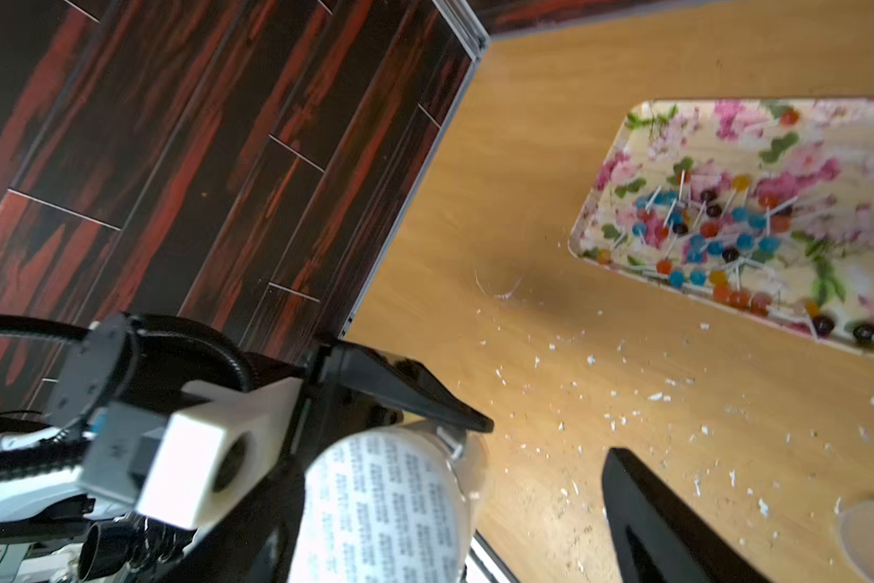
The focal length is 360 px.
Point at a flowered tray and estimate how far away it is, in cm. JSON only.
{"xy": [834, 246], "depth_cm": 31.4}
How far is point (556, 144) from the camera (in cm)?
55.4
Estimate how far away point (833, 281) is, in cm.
30.8
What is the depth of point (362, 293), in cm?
80.2
